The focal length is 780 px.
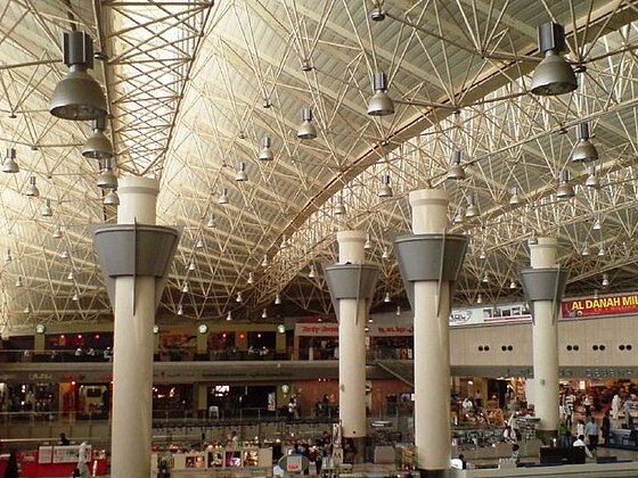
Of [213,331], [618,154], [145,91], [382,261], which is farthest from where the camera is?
[213,331]

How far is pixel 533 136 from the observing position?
82.1ft

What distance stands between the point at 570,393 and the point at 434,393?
42109mm

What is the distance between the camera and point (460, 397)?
6297 centimetres

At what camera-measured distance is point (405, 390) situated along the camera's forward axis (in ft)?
201

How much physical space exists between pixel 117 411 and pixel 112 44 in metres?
10.5

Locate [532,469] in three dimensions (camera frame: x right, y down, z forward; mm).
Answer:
(6206, 6702, 22787)

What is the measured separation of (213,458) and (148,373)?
30.5 ft

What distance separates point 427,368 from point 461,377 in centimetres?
4200

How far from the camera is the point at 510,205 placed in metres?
32.1

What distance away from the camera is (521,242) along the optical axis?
5227 centimetres

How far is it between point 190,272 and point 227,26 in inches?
1472

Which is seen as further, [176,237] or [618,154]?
[618,154]

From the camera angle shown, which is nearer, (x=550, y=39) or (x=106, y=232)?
(x=550, y=39)

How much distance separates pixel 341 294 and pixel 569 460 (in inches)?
416

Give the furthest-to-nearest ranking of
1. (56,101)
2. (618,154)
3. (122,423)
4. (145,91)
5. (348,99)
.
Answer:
1. (618,154)
2. (348,99)
3. (145,91)
4. (122,423)
5. (56,101)

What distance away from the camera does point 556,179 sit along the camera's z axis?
30899 mm

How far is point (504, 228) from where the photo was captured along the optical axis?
51134 millimetres

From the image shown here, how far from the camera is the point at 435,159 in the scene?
30371 mm

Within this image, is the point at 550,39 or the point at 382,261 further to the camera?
the point at 382,261

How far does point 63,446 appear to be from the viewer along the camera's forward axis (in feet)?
87.2

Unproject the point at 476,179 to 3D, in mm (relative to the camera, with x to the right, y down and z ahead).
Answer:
(7644, -2898, 37983)

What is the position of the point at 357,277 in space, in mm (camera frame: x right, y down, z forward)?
(1495, 1495, 30697)
